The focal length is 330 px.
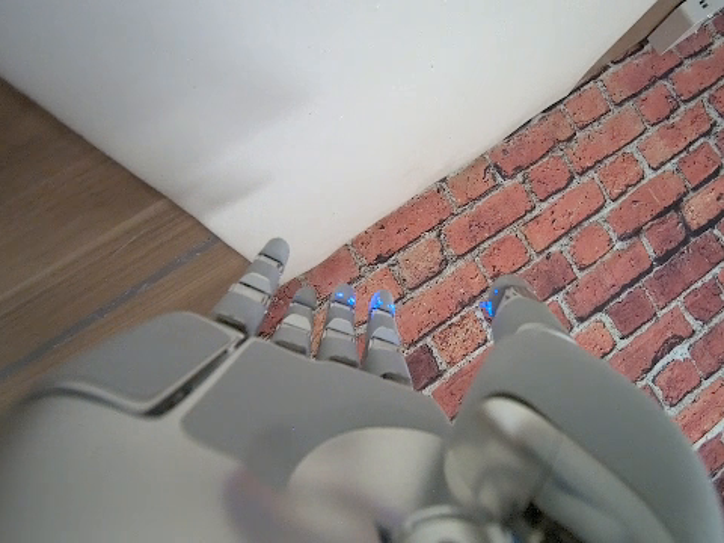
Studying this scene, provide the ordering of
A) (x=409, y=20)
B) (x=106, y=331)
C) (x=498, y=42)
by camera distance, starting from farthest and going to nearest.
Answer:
(x=106, y=331) > (x=498, y=42) > (x=409, y=20)

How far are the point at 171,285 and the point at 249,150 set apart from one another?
188 millimetres

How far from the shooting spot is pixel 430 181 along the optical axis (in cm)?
55.8

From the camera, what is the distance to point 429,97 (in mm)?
302

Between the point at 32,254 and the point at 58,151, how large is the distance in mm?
79

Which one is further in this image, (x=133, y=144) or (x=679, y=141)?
(x=679, y=141)

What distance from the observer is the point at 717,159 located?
644 millimetres

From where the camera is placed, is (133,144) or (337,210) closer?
(133,144)

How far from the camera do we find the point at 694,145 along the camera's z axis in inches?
25.43

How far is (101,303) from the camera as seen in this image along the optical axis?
11.65 inches

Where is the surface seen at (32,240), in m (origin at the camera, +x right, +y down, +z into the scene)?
(-0.184, -0.016, 0.196)

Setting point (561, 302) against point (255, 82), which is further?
point (561, 302)

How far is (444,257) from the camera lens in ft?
1.918

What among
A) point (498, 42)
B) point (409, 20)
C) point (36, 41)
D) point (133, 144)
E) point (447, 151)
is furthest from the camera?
point (447, 151)

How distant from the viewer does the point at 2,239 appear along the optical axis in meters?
0.184

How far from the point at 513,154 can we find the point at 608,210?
0.202 metres

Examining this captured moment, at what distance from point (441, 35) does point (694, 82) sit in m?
0.785

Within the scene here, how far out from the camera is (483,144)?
546mm

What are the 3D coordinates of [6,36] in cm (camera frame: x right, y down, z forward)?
(-10.7, -6.5, 10.9)

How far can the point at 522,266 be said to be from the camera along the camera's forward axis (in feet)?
1.931

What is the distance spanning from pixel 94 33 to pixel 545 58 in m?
0.438

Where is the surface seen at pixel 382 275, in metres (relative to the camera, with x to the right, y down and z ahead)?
(0.036, 0.007, 0.575)

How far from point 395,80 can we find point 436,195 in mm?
369
